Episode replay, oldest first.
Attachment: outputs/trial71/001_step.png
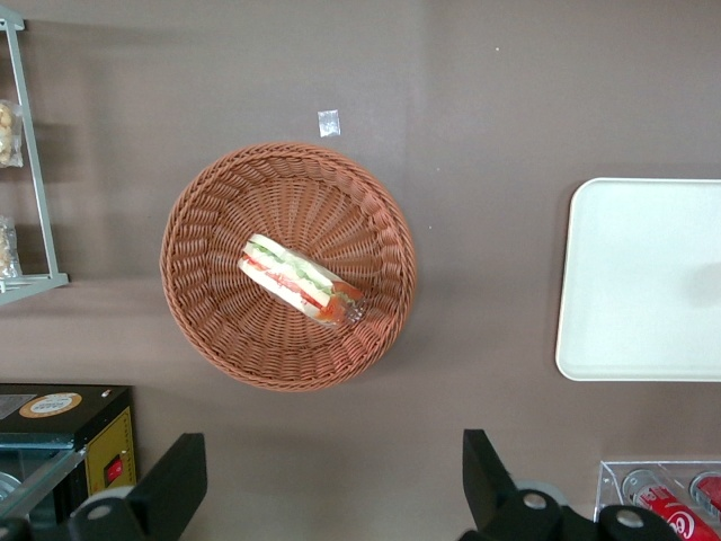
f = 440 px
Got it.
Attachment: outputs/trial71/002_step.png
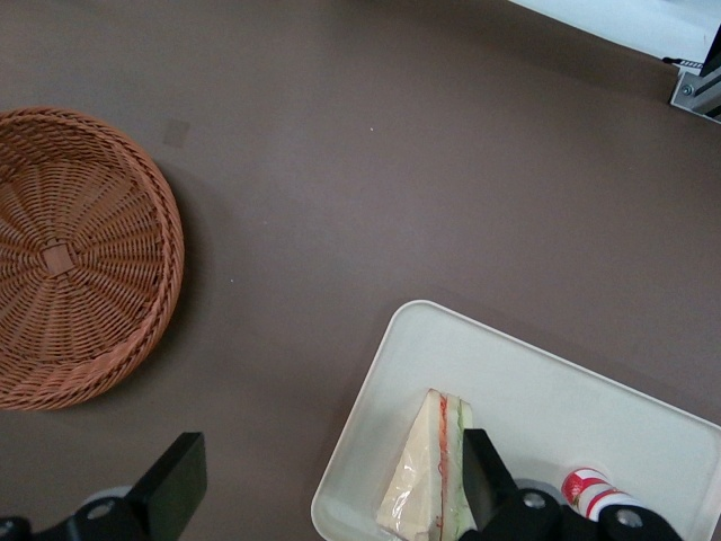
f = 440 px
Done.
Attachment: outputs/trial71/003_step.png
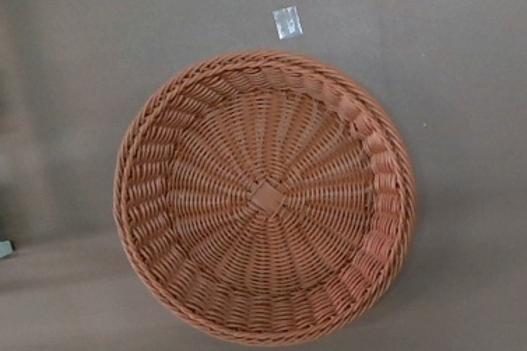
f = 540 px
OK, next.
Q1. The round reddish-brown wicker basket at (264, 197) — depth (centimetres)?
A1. 56.8 centimetres

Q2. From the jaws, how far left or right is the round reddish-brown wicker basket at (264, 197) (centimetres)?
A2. 6.8 centimetres to the left

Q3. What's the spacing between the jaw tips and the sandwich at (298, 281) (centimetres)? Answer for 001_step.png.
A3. 29.8 centimetres

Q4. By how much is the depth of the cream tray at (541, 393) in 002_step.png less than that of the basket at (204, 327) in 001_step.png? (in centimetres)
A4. 8.5 centimetres

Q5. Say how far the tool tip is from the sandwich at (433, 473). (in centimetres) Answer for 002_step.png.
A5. 31.6 centimetres

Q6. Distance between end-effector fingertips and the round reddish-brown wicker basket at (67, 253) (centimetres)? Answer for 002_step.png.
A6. 42.6 centimetres

